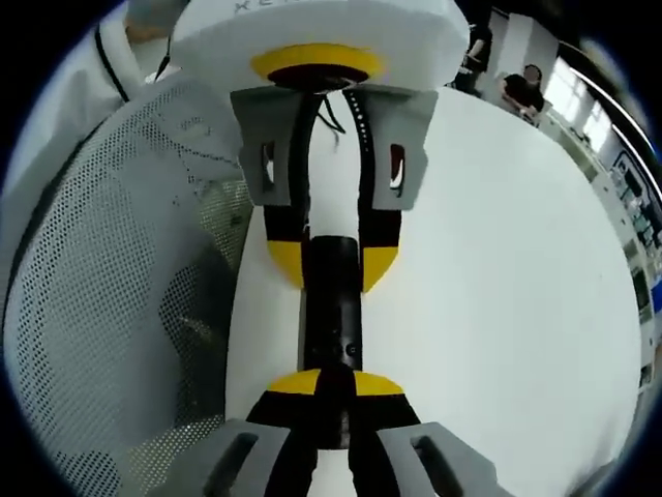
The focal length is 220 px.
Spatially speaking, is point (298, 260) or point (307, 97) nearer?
point (307, 97)

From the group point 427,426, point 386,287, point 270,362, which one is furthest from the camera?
point 386,287

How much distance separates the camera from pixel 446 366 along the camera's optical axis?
5.33 inches

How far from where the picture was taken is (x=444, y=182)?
222mm

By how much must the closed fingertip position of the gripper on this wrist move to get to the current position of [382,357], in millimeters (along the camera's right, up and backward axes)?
(23, -10, -13)

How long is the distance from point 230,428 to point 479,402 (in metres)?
0.17

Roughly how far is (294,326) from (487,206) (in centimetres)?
25.1

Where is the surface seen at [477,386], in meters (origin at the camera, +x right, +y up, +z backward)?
(0.115, -0.097, -0.125)

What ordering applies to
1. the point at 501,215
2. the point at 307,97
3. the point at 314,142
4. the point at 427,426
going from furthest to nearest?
the point at 314,142, the point at 501,215, the point at 307,97, the point at 427,426

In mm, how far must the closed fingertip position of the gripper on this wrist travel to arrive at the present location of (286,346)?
47

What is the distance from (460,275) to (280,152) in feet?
0.56

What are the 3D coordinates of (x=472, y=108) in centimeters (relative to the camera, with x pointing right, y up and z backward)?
(38.1, 42.7, -38.7)

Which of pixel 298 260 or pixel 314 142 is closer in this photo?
pixel 298 260

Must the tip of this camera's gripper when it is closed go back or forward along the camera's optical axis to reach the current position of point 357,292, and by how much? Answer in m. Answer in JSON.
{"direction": "forward", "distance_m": 0.030}

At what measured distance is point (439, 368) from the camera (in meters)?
0.14

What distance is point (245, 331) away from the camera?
147 millimetres

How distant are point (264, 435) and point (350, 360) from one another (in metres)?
0.09

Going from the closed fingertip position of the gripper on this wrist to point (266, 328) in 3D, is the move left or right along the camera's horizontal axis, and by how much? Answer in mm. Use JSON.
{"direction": "left", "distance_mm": 59}

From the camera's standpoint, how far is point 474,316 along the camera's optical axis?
0.500 ft

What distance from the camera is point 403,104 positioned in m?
0.07

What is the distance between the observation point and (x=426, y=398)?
125mm

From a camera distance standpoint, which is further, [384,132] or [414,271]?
[414,271]

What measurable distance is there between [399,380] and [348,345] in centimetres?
4.6

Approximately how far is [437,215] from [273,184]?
163 mm

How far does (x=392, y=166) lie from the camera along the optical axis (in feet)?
0.32

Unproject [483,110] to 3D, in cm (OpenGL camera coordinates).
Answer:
(44.1, 45.1, -39.9)

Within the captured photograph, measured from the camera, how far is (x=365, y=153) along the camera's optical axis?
0.10 m
